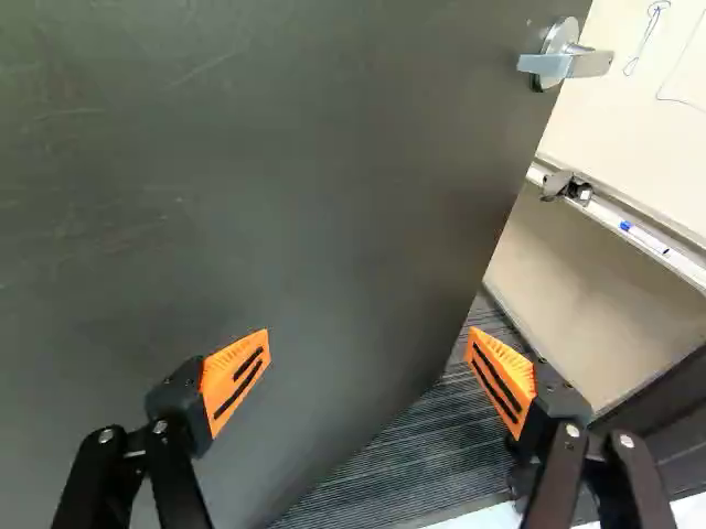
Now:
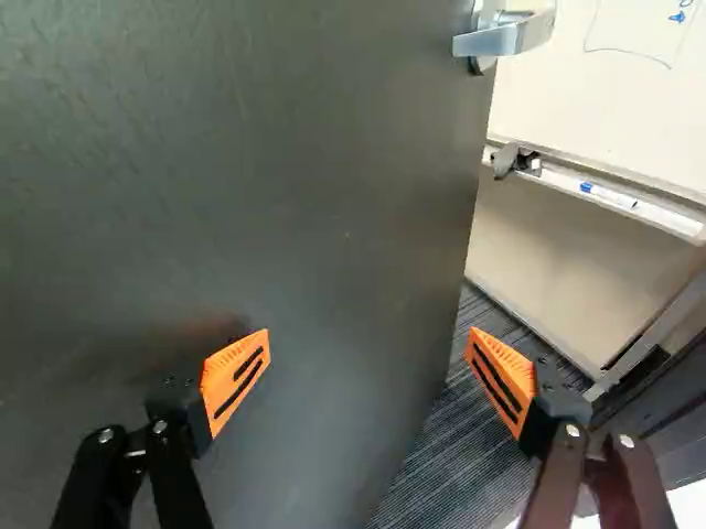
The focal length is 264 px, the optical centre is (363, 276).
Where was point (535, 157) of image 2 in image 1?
[587, 188]
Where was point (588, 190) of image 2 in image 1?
[627, 228]
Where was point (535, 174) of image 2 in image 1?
[582, 204]
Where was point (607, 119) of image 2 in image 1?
[662, 166]
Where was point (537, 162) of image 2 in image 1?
[587, 193]
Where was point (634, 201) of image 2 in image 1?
[667, 248]
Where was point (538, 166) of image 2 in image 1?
[587, 198]
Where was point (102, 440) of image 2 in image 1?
on the gripper
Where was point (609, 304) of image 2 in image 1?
[621, 349]
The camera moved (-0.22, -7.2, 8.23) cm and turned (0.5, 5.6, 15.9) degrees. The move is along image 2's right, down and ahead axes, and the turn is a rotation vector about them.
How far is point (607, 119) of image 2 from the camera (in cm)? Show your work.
In image 1: (662, 166)
Lens distortion: too large to triangulate
Depth ≈ 55.8 cm
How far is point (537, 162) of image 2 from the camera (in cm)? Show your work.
In image 1: (587, 193)
Lens distortion: small
Corrected for the turn = (587, 193) rotated by (-0.5, -5.6, -15.9) degrees = (518, 150)
Shift in x = 518 - 537 = -19 px
Pixels from centre = 518 - 363 = 155 px
Depth = (focal length × move right - pixels from centre × move ahead) / shift = (264 × (-0.22) - 155 × 8.23) / (-19) = (-58.08 - 1275.65) / (-19) = -1333.73 / (-19) = 70.2 cm
